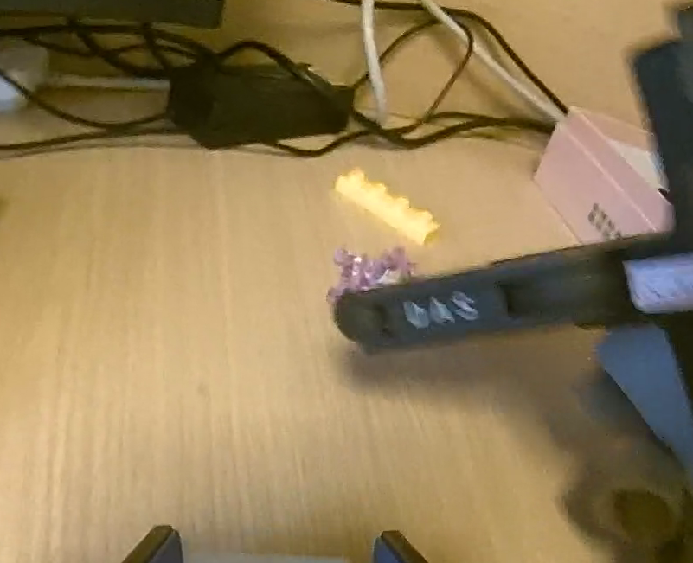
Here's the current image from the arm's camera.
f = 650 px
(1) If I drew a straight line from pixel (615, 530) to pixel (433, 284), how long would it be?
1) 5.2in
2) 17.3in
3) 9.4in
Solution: 1
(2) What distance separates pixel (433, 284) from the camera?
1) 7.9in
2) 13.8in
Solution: 1
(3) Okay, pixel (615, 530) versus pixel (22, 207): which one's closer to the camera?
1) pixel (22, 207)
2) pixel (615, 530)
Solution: 2
